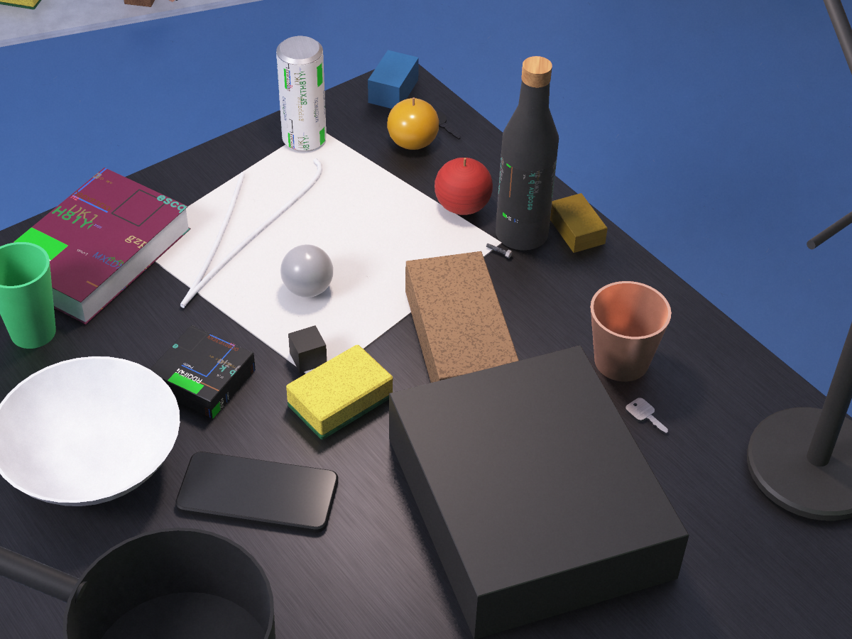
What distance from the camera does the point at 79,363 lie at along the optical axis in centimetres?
141.8

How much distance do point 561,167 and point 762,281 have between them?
44.5 cm

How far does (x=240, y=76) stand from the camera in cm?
287.8

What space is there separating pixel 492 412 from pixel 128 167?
1.505 metres

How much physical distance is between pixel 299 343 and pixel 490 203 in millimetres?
327

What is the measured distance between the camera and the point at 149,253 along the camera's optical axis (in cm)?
157.1

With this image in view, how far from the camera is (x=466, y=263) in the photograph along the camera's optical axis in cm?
152.3

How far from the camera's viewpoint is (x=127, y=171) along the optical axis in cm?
267.1

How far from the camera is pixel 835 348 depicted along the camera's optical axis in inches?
94.37

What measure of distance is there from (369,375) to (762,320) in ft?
3.882

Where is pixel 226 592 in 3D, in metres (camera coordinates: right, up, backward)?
(-0.177, -0.242, -1.278)

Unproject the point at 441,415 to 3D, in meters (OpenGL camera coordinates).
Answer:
(0.014, -0.090, -1.352)

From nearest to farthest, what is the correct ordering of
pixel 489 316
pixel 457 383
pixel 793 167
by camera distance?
pixel 457 383, pixel 489 316, pixel 793 167

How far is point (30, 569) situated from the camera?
1188 millimetres

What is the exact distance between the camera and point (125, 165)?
268.2 centimetres

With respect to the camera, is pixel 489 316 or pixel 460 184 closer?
pixel 489 316

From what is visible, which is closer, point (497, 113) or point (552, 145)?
point (552, 145)
